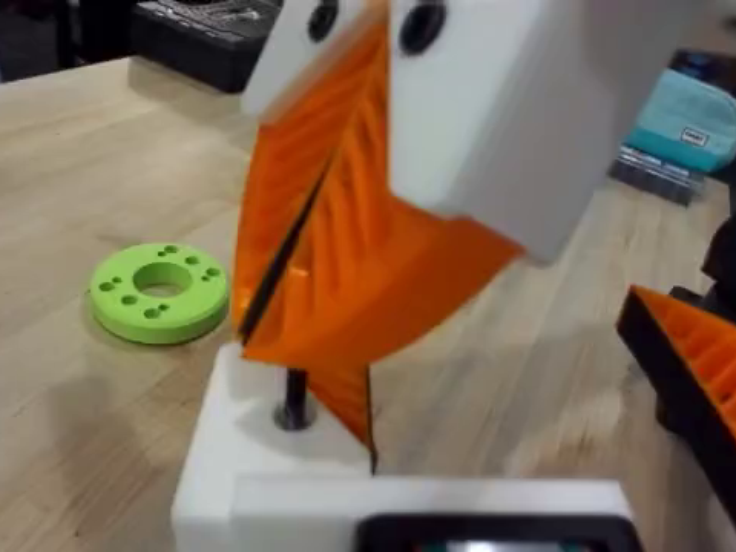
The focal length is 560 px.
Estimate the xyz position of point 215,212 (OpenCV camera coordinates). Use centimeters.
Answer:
(-13.5, -5.6, 49.3)

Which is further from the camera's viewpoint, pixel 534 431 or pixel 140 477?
pixel 534 431

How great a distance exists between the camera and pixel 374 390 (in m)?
0.371

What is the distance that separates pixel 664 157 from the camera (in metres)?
0.761

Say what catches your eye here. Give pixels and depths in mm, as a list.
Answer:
- holder [284,446]: 117 mm

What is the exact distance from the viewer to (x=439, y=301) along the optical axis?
0.111 meters

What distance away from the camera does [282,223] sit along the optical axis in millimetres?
154

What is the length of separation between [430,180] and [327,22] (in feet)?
0.234

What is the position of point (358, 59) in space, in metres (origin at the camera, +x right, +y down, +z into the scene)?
(-0.002, -0.053, 0.137)

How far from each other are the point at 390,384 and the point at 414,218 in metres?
0.289

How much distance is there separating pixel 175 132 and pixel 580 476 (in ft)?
1.639

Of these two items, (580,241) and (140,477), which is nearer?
(140,477)

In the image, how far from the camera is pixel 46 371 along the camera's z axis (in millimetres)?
326

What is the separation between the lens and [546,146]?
0.320 ft

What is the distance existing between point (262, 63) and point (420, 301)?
0.096 metres

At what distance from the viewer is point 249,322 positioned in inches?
5.63

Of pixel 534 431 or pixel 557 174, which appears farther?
pixel 534 431

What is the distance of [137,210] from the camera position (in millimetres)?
470
